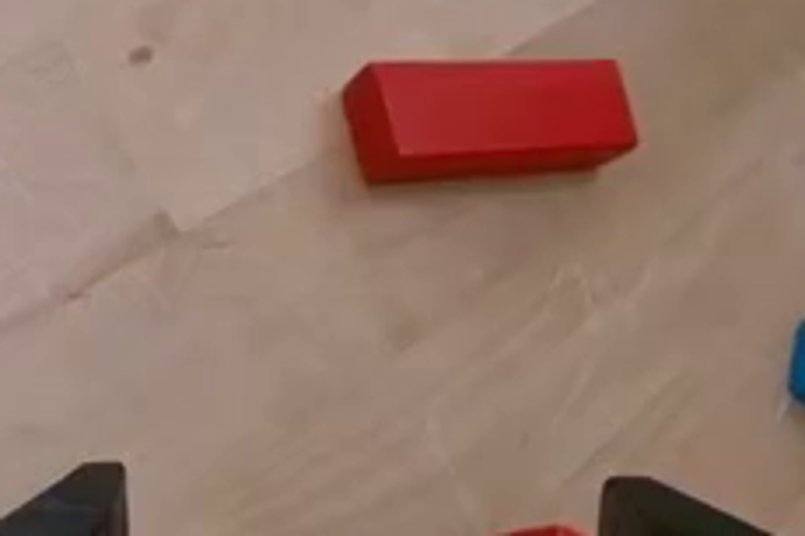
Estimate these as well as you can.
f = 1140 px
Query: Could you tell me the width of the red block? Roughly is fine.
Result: About 1 inch, judging by the image.
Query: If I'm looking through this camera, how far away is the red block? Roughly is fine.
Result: Approximately 11 inches.
